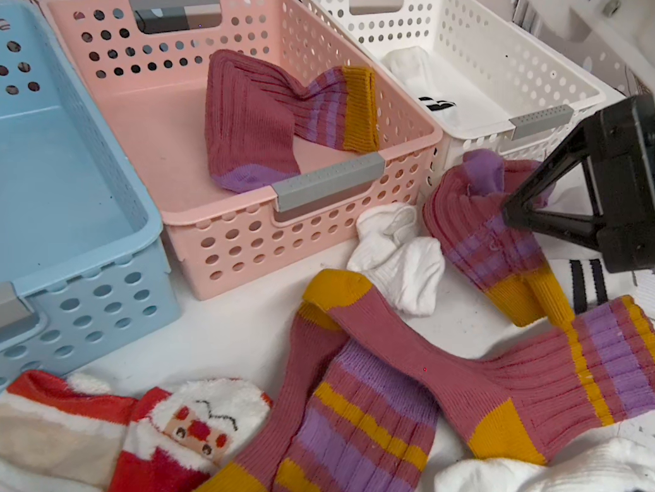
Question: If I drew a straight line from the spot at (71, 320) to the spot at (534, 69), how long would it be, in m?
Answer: roughly 0.476 meters

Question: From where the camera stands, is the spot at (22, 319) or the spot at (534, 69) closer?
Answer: the spot at (22, 319)

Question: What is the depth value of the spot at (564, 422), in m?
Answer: roughly 0.249 meters

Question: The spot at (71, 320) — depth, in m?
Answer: roughly 0.261 meters

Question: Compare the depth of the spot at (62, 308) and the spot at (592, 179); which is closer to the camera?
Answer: the spot at (592, 179)

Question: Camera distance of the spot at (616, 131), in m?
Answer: roughly 0.154 meters

